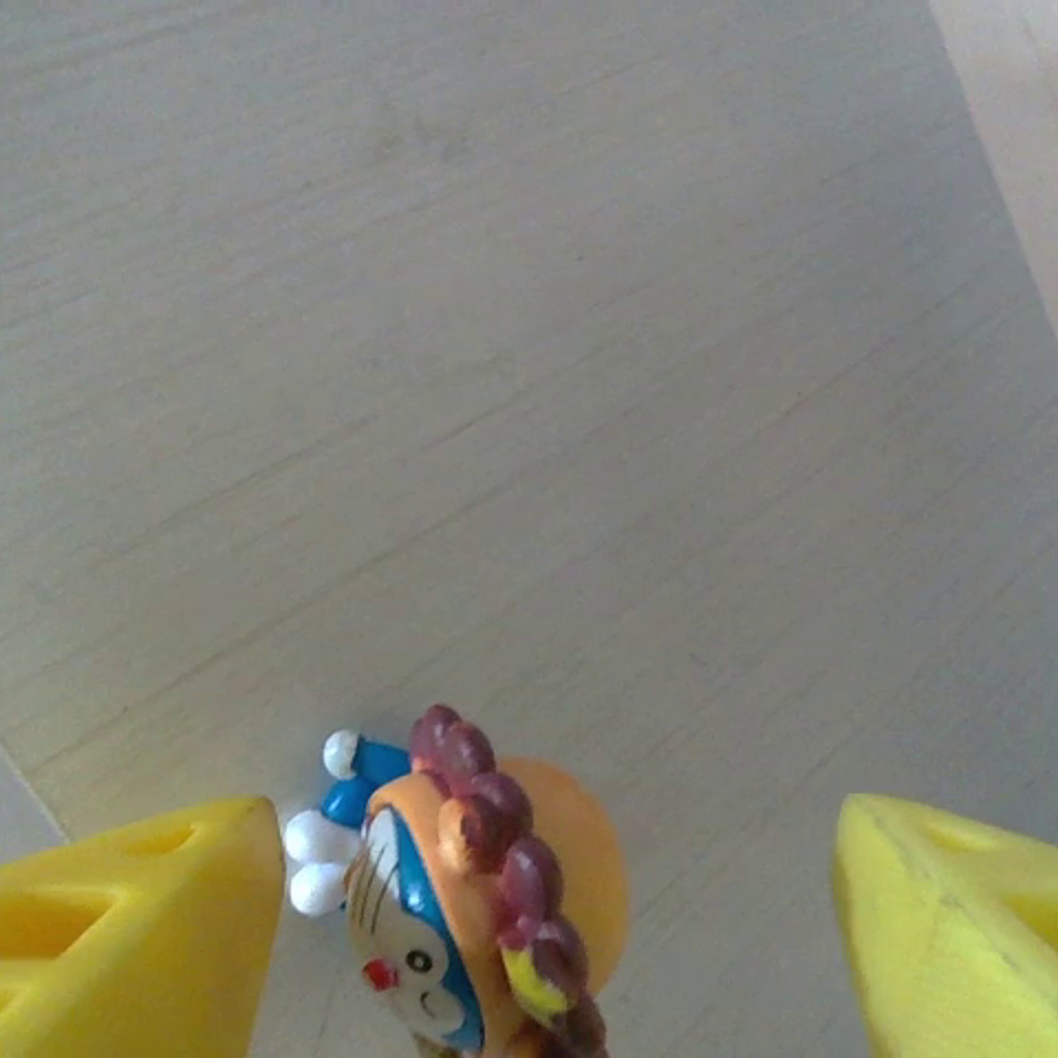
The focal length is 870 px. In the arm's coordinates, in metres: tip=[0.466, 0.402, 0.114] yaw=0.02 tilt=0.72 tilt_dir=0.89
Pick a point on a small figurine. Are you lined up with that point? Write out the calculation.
Small figurine: at (470, 865)
Where the gripper would land if it went straight down: (458, 785)
Error right in the picture: about -0.016 m
Error up in the picture: about 0.003 m
Picture right, in the arm's axes = (cos(yaw), sin(yaw)) = (cos(0.02), sin(0.02)) = (1.000, 0.020)
Picture up, in the arm's axes = (-sin(yaw), cos(yaw)) = (-0.020, 1.000)
Move = error right * picture right + error up * picture up = -0.016 * (1.000, 0.020) + 0.003 * (-0.020, 1.000) = (-0.016, 0.003) m
Target = tip + move = (0.466, 0.402) + (-0.016, 0.003) = (0.450, 0.405) m
Distance to move = sqrt((-0.016)^2 + 0.003^2) = 0.016 m
Lined up (within 0.02 m)? 0.016 < 0.02, so yes
